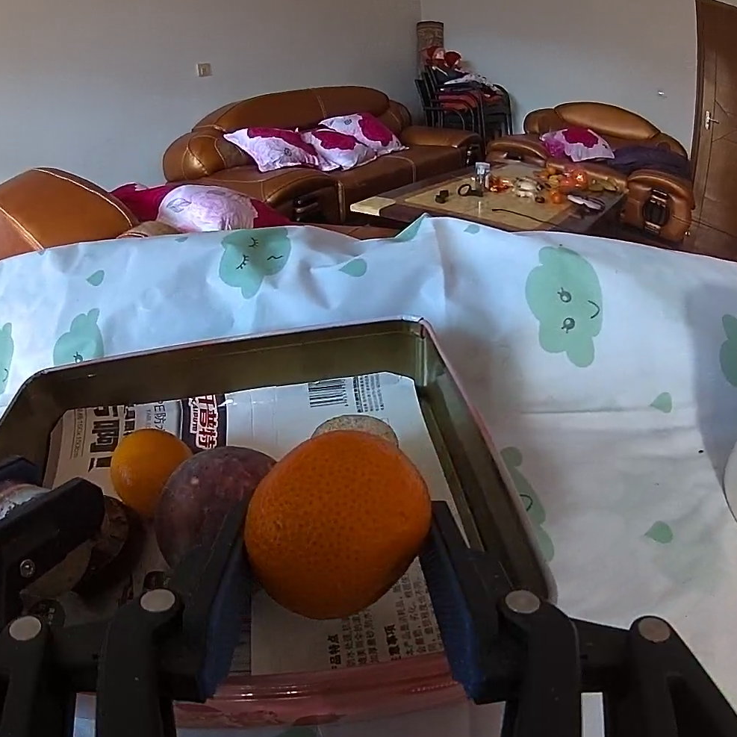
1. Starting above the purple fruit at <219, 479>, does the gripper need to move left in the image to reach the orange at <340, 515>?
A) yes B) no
B
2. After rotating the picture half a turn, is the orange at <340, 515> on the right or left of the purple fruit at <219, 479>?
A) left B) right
A
